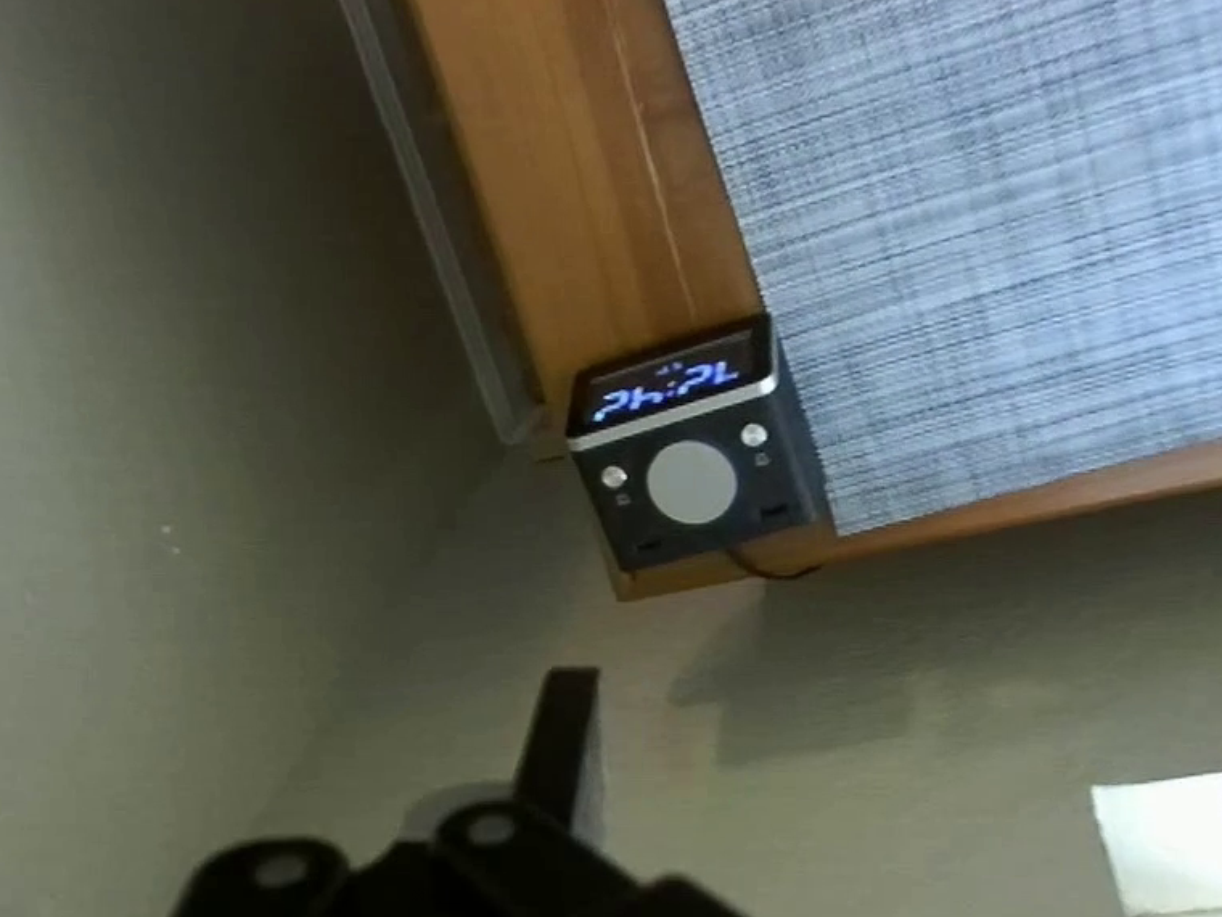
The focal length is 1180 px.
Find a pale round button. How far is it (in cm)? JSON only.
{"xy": [692, 485], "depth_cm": 51.7}
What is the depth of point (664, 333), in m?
0.559
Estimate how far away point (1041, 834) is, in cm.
50.5
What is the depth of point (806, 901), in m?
0.511
